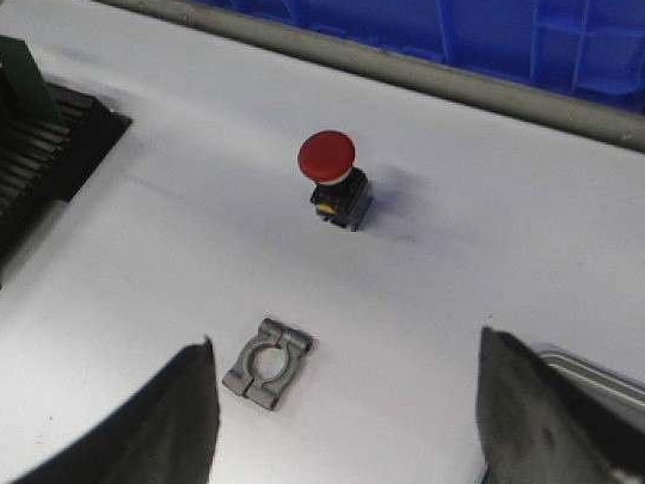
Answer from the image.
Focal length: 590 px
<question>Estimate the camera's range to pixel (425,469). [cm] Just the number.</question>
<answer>35.3</answer>
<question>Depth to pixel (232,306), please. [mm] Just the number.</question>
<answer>429</answer>
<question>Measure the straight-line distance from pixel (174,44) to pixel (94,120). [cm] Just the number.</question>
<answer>11.5</answer>
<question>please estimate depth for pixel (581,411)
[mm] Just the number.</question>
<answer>83</answer>
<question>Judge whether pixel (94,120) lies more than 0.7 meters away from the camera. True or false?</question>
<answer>False</answer>
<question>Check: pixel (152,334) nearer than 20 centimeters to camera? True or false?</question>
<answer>False</answer>
